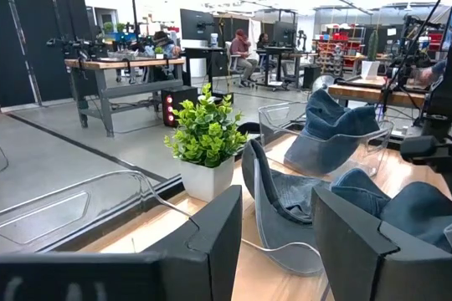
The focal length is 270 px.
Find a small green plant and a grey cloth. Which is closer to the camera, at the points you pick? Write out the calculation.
Small green plant: at (206, 141), depth ≈ 39.0 cm
Grey cloth: at (323, 147), depth ≈ 53.4 cm
Comparison: 39.0 < 53.4
Closer: small green plant
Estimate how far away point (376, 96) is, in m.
1.702
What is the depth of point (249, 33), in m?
5.036
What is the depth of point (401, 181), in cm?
54.5
